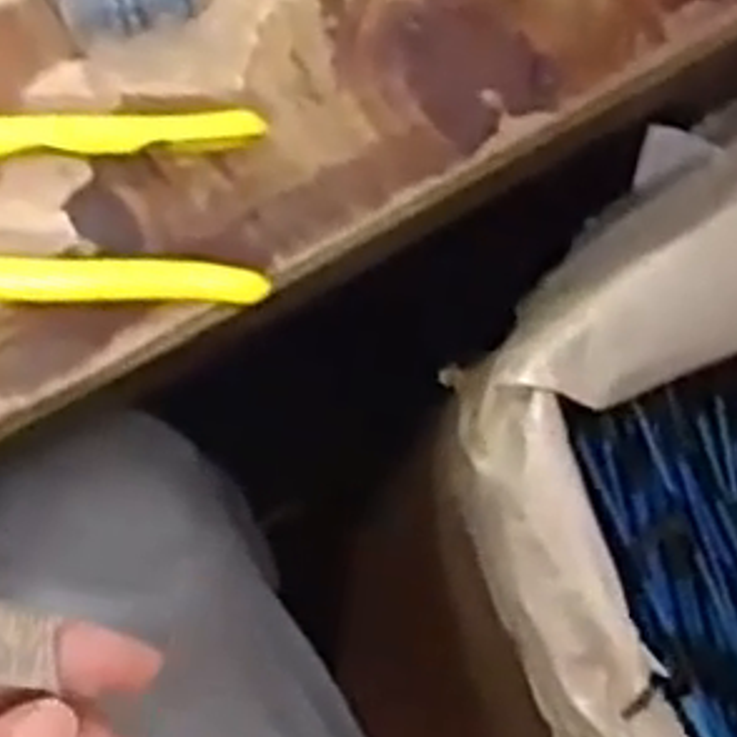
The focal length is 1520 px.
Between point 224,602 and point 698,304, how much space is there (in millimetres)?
169

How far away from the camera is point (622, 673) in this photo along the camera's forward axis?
1.442ft

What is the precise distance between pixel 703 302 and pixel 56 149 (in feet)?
0.648

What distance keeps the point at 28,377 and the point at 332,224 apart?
94 mm

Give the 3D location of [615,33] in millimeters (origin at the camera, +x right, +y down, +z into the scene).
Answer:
(72, -98, 446)

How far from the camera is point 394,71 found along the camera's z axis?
43.8 cm

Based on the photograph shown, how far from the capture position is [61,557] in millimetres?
453

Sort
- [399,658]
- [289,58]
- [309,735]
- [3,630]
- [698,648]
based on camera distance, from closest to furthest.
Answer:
[3,630] → [289,58] → [309,735] → [698,648] → [399,658]

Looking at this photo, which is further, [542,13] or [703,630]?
[703,630]

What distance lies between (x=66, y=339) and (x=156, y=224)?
4.1 centimetres

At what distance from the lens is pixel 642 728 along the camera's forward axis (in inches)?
17.29

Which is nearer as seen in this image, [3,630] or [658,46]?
[3,630]

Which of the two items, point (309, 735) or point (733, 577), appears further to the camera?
point (733, 577)

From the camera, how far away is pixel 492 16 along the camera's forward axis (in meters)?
0.443

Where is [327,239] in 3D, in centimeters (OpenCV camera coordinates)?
(-1.2, -3.6, 42.7)

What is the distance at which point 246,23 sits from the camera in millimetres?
438

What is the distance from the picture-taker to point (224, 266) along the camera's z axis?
0.411 meters

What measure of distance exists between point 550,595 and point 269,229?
5.30 inches

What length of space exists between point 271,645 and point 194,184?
151 millimetres

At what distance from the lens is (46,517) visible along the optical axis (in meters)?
0.463

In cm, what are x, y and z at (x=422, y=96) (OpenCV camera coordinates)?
(1.6, -7.9, 43.7)

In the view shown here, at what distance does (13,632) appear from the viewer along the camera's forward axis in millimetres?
327

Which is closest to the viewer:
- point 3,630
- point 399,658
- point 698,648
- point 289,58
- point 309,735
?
point 3,630
